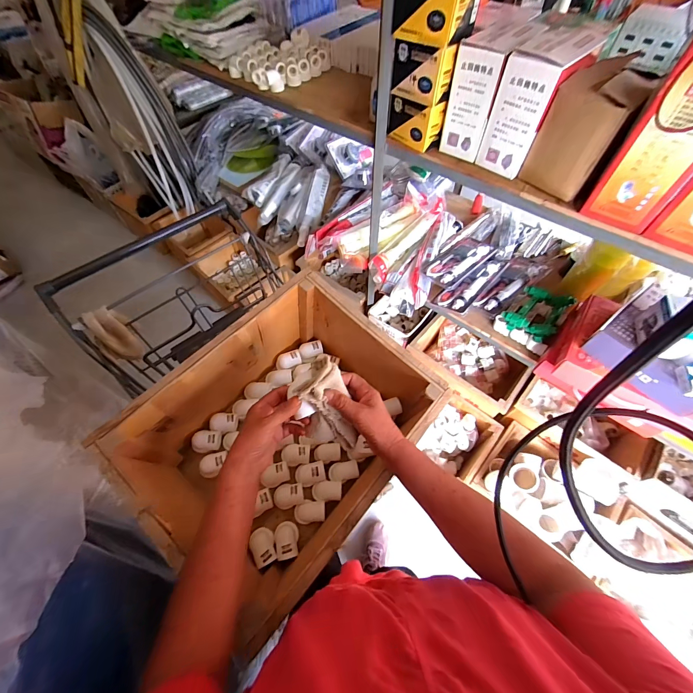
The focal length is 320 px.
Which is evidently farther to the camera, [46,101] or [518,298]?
[46,101]

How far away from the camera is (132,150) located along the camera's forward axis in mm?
1448

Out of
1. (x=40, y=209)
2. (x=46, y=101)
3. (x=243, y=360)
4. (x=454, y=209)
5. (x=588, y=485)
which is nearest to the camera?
(x=243, y=360)

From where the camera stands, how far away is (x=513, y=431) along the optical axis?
1290 mm

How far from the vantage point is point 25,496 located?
21.9 cm

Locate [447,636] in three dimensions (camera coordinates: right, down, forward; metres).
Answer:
(0.075, 0.216, 0.236)

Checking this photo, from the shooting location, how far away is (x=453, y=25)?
55.5 cm

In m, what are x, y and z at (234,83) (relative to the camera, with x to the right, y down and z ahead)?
(-0.347, -0.812, 0.976)

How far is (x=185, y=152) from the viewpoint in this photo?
1.387 m

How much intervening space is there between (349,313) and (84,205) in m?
2.299

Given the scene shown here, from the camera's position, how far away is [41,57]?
1.525 m

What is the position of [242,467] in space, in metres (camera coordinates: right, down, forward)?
(-0.133, 0.155, 0.408)

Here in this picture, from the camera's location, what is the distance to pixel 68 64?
3.614 feet

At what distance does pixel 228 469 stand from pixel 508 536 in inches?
13.26

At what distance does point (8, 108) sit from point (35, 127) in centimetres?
13.1

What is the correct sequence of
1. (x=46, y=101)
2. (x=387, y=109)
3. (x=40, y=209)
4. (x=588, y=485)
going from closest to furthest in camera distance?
(x=387, y=109) → (x=588, y=485) → (x=46, y=101) → (x=40, y=209)

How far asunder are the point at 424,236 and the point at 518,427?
84.8 cm

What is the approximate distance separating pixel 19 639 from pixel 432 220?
1.293 meters

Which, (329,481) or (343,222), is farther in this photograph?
(343,222)

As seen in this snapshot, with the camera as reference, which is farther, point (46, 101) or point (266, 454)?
point (46, 101)

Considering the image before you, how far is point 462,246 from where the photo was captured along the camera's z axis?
46.79 inches

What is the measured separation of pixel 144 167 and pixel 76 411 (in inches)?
52.79

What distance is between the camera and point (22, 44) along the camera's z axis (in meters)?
1.507
